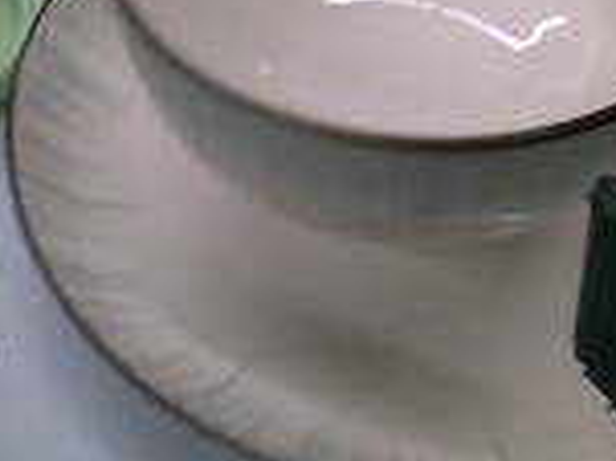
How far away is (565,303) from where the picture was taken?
193 mm

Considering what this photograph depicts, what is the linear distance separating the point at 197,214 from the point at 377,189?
0.077m

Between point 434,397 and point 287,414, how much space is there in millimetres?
29

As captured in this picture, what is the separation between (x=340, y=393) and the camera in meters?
0.178

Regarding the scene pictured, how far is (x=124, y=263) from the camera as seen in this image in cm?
19.0

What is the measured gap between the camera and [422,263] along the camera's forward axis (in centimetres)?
19.9

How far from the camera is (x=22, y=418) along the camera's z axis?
0.594 feet

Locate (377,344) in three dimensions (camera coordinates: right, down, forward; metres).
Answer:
(0.013, 0.023, 0.186)

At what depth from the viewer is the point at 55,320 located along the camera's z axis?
19.3 cm

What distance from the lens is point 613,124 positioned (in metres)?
0.129

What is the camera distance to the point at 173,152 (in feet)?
0.696

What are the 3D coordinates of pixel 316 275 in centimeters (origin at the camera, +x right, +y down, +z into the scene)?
(0.1, 1.0, 19.7)

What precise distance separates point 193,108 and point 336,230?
0.113 feet

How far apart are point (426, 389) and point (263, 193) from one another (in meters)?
0.054

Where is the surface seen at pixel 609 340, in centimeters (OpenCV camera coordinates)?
(3.1, 1.1, 9.6)

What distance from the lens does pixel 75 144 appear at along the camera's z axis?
19.8cm

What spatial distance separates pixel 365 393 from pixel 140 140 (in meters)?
0.081

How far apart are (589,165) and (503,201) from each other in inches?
0.54
